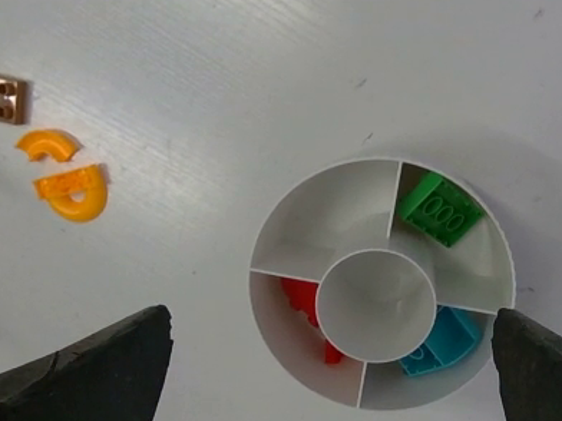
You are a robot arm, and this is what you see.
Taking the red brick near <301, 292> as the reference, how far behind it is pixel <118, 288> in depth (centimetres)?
approximately 9.8 cm
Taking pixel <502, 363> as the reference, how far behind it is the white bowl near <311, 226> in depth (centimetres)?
approximately 24.9 cm
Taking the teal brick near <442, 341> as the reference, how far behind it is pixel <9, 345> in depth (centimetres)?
approximately 15.8 cm
